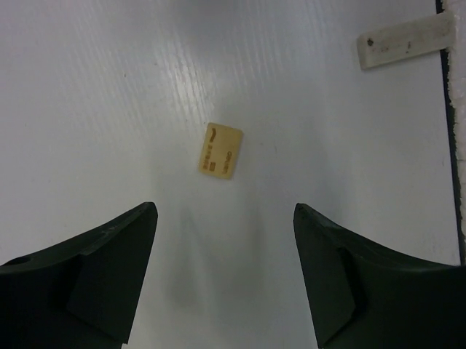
- how far to the white eraser from the fingertips
Measure in mm.
- Roughly 158 millimeters
